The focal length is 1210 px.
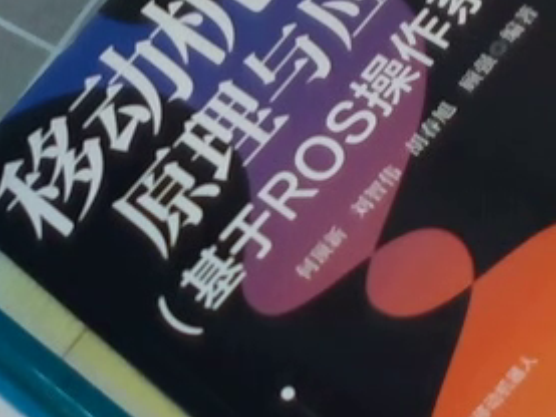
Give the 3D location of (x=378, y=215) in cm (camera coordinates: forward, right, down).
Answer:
(30.5, 2.5, 0.2)

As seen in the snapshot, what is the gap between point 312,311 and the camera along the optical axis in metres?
0.299

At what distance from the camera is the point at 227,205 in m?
0.317

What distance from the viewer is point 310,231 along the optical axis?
30.8 centimetres

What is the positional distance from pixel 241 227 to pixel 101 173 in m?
0.045

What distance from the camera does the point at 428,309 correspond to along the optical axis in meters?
0.293

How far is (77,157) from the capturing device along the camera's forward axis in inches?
13.14

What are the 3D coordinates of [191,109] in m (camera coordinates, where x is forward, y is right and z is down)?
(0.331, -0.023, -0.027)

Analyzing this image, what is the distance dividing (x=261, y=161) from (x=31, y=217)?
0.066 meters

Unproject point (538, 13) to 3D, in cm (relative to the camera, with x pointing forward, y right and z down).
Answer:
(32.0, 6.5, -4.9)

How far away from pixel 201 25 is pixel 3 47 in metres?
0.151

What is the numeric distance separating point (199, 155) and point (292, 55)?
0.121 ft

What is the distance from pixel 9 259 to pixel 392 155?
0.356 ft

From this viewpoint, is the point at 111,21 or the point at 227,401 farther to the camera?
the point at 111,21

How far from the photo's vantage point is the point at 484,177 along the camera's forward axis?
0.304 metres

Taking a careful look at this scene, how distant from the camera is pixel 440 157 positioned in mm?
308

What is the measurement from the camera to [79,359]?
12.65 inches

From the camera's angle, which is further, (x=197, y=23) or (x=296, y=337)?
(x=197, y=23)

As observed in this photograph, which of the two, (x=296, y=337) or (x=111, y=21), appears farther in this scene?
(x=111, y=21)

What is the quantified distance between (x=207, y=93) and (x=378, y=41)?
0.047 metres

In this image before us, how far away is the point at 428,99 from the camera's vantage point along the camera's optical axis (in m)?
0.316
